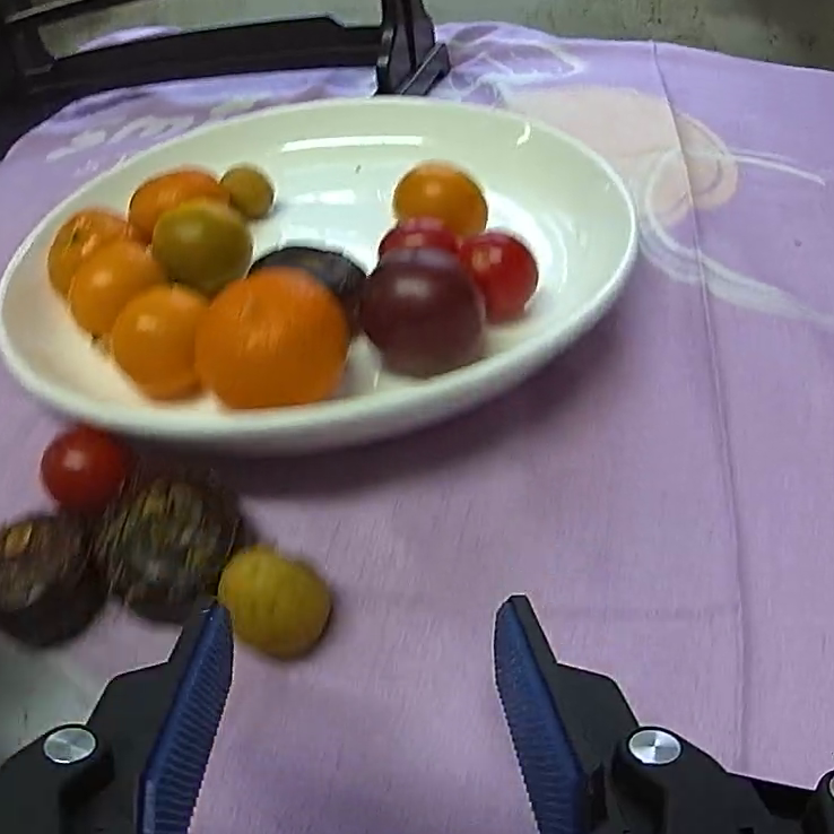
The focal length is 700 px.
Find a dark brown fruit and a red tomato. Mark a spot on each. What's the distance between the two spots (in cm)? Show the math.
Dark brown fruit: at (32, 578), depth ≈ 16.5 cm
Red tomato: at (503, 267), depth ≈ 22.2 cm
Gap in the image plane ≈ 16.2 cm
Depth gap = 22.2 - 16.5 = 5.7 cm
Distance = √(gap in the image plane² + depth gap²) = √(16.2² + 5.7²) = 17.2 cm
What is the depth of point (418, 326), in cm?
20.4
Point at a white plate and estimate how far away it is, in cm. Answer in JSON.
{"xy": [333, 159], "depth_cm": 34.5}
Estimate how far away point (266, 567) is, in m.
0.162
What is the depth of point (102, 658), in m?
0.172
